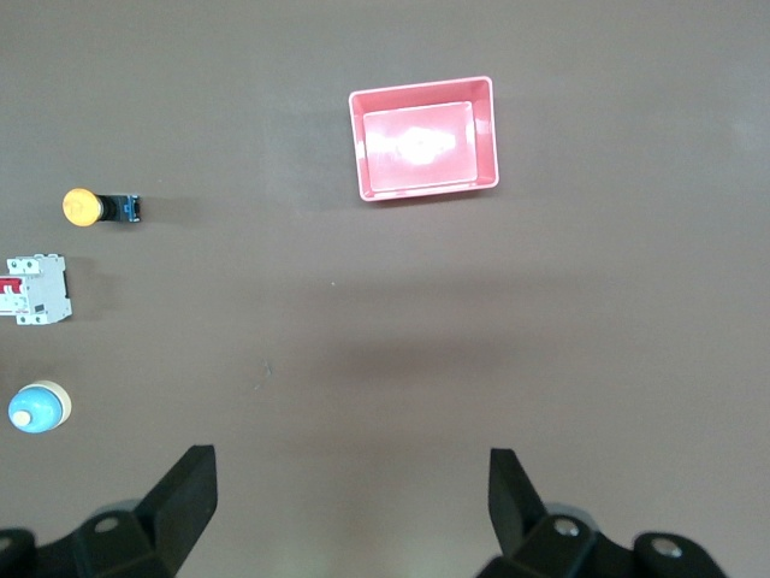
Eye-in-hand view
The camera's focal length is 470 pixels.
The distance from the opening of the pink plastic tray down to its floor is 0.062 metres.
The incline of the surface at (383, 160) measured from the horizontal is 0°.
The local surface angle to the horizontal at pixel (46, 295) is 89°.
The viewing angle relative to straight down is 10°.
